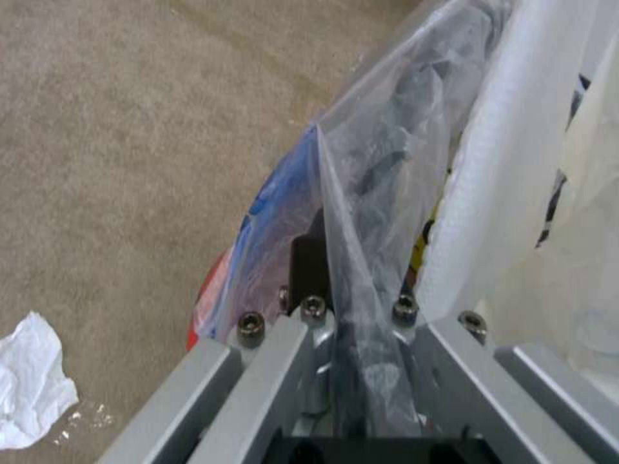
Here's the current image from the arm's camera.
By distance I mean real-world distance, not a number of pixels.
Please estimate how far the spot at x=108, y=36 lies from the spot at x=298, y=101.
38.0 cm
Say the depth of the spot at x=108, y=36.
59.5 cm
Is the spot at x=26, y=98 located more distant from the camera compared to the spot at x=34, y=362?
Yes
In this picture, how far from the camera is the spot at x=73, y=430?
36.7 cm
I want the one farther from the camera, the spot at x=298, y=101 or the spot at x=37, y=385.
The spot at x=298, y=101
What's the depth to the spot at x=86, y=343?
40.3 cm
